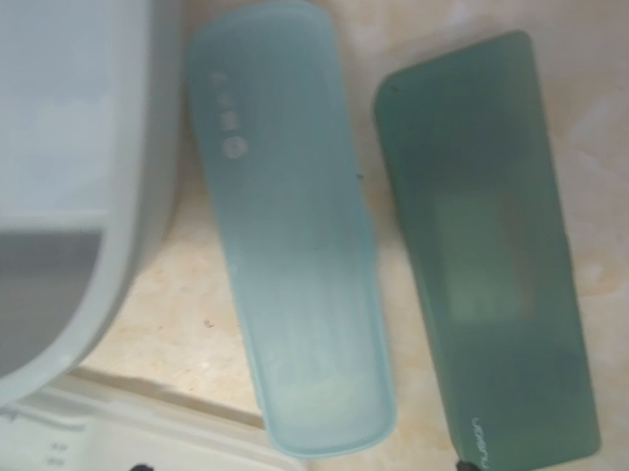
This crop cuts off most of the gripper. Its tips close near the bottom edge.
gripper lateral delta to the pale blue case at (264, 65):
2.1 centimeters left
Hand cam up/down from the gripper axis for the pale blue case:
up
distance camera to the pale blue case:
16.9 centimeters
